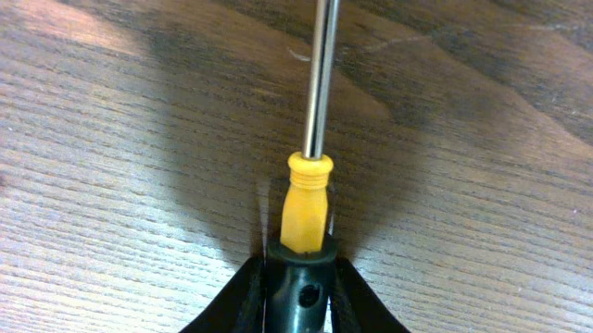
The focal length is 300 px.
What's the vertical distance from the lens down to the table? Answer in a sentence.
The camera is 0.075 m above the table.
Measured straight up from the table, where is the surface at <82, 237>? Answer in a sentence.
Relative to the table, the height of the surface at <82, 237> is 0.000 m.
